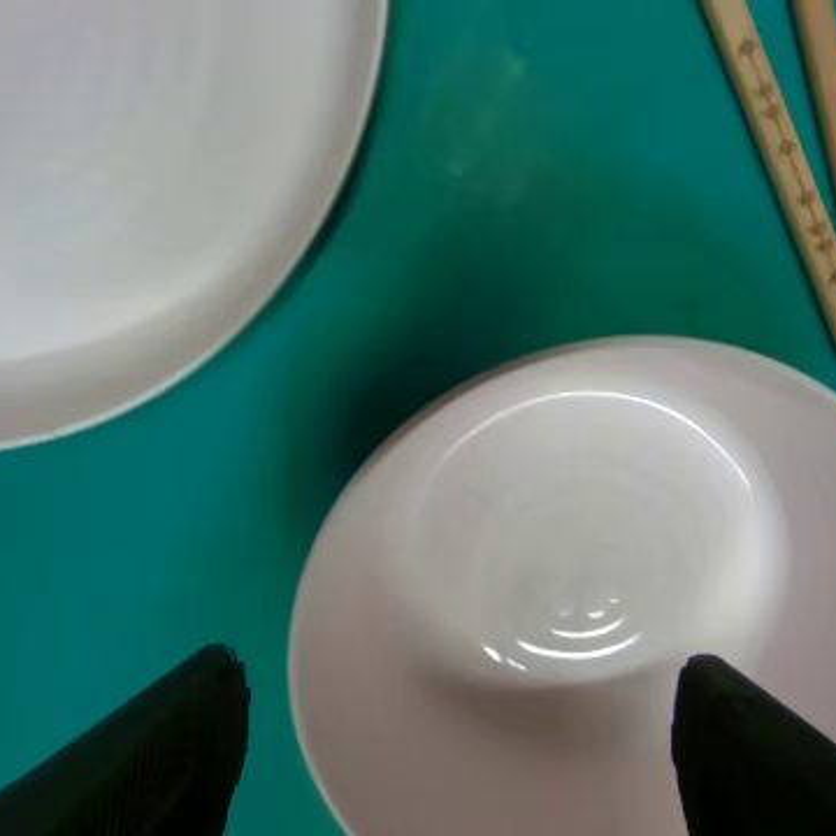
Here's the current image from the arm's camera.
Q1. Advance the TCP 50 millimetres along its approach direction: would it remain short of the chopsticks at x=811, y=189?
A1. Yes

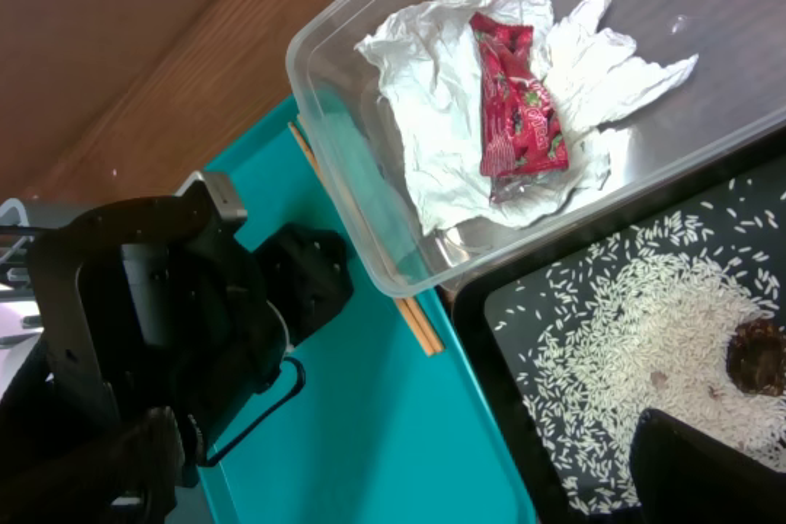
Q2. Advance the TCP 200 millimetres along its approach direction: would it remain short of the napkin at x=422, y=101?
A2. Yes

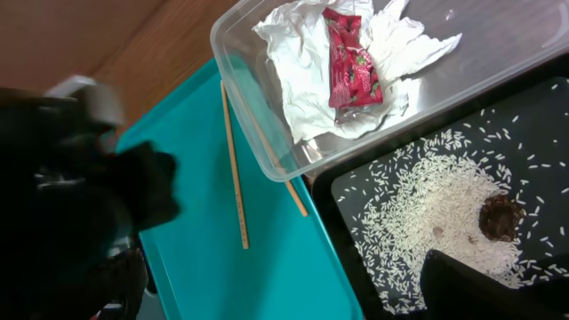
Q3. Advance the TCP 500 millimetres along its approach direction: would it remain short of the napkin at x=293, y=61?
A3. No

